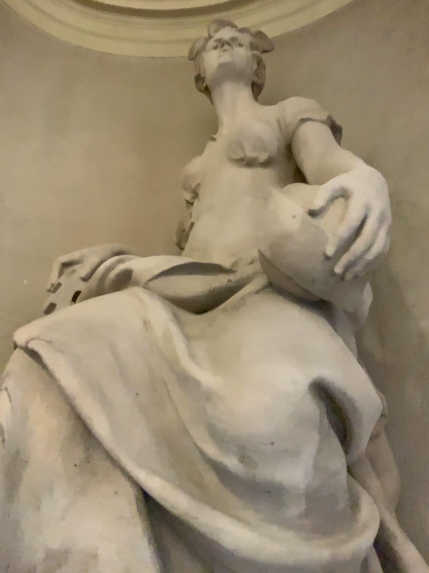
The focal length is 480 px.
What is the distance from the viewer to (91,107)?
3.28 meters

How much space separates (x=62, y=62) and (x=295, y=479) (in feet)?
10.7

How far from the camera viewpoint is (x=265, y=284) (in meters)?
1.48

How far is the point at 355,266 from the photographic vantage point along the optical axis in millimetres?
1242

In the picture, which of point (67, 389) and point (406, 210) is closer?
point (67, 389)

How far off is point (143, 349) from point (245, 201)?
2.90 feet

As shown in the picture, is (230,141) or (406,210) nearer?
(230,141)

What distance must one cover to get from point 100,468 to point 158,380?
0.26 metres

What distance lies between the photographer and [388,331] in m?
2.17

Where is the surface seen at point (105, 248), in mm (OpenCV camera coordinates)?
(-527, -174, 2293)

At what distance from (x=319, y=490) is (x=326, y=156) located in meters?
1.18

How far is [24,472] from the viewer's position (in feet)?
3.44

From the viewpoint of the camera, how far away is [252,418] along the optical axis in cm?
103

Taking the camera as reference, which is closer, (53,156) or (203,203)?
(203,203)

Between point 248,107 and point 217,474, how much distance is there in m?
1.84

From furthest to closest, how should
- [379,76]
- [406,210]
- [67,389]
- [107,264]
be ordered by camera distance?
[379,76] > [406,210] > [107,264] > [67,389]

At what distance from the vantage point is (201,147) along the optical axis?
10.4 feet

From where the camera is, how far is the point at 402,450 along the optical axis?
194 centimetres

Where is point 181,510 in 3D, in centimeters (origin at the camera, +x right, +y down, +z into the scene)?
(-7, 49, 104)

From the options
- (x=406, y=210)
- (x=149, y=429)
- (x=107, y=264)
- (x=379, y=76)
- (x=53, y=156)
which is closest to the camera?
(x=149, y=429)

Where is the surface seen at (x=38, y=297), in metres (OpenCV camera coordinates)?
(-0.99, 0.07, 2.67)

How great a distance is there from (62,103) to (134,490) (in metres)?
2.84

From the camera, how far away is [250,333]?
1.20 metres
